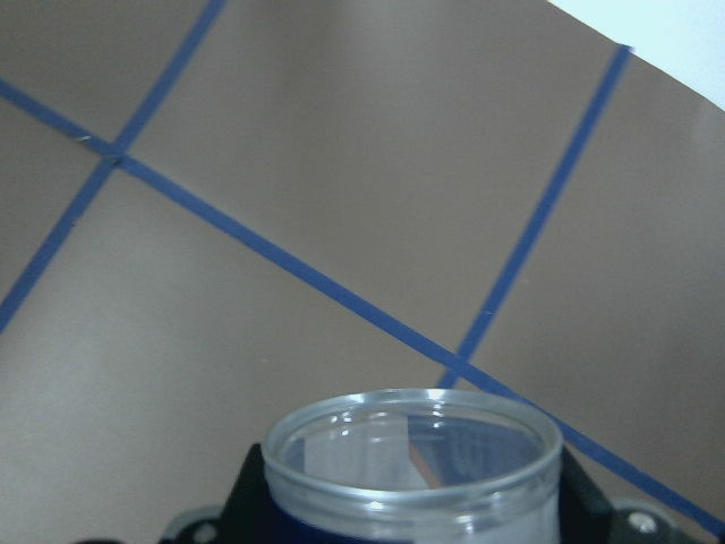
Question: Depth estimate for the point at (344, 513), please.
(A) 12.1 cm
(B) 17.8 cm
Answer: A

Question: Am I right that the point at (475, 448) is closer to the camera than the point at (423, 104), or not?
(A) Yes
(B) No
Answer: A

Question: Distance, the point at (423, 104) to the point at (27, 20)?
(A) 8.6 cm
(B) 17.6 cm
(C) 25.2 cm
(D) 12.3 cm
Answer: C

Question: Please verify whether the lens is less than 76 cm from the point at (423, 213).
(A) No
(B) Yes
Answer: B

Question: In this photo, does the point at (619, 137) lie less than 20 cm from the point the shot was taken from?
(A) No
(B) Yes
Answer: A

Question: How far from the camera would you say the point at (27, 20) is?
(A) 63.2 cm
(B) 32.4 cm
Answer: B

